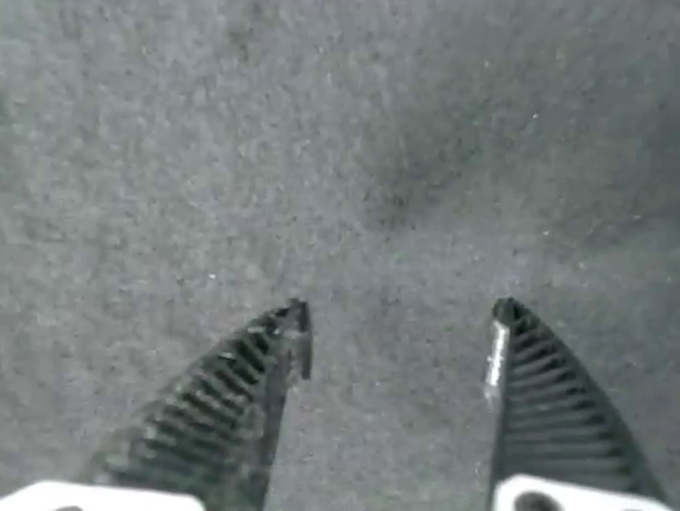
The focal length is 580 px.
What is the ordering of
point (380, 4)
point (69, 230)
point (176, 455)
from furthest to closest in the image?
point (69, 230)
point (380, 4)
point (176, 455)

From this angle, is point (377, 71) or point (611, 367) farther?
point (611, 367)

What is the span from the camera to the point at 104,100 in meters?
0.13

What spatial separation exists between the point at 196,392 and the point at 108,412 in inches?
3.49

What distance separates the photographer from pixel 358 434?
0.17 meters

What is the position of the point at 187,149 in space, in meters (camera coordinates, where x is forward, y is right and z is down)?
(0.131, -0.034, -0.024)

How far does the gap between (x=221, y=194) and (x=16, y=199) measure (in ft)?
0.16

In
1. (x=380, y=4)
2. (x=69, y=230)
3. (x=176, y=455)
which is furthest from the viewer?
(x=69, y=230)

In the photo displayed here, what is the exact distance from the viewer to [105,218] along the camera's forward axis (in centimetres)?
14.3

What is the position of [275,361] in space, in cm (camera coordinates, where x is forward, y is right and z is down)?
(11.2, -1.2, 2.0)

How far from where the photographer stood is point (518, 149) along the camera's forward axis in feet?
0.40

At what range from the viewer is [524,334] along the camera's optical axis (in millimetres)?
114

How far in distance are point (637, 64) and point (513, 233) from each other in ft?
0.14

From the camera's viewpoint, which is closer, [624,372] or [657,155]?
[657,155]

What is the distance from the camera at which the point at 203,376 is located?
0.10 metres

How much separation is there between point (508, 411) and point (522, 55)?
0.226 ft

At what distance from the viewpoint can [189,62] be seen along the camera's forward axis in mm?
122

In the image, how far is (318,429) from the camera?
0.562 feet

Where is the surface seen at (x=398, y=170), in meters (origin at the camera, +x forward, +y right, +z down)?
(0.128, 0.013, -0.019)

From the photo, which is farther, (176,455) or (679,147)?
(679,147)

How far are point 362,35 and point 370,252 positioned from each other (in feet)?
0.16

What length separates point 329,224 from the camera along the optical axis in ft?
0.45

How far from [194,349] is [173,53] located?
0.08 m
